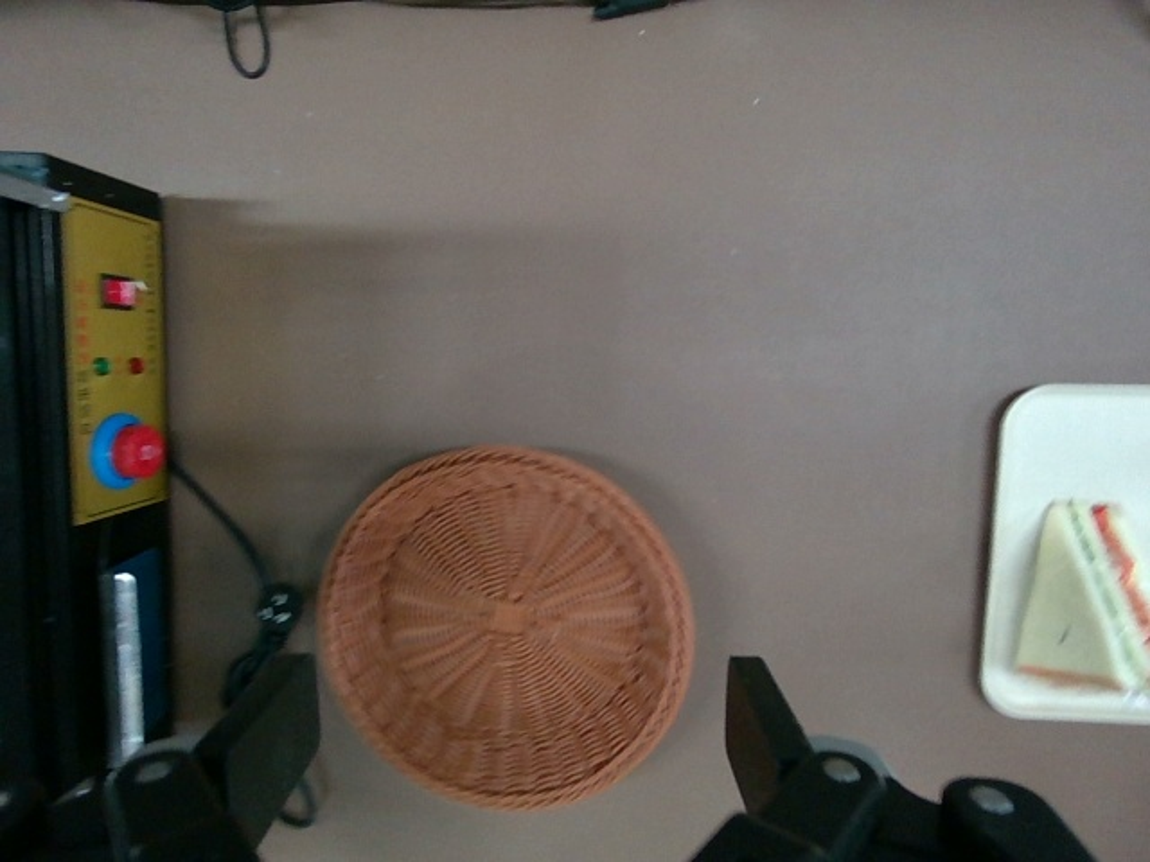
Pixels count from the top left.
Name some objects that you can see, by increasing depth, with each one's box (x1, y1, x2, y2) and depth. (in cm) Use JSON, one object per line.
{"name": "sandwich", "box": [1015, 501, 1150, 691], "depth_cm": 49.1}
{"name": "black yellow control box", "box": [0, 153, 172, 790], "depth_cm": 50.6}
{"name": "white rectangular plate", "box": [981, 384, 1150, 724], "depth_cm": 53.4}
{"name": "brown wicker basket", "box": [320, 447, 694, 810], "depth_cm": 57.7}

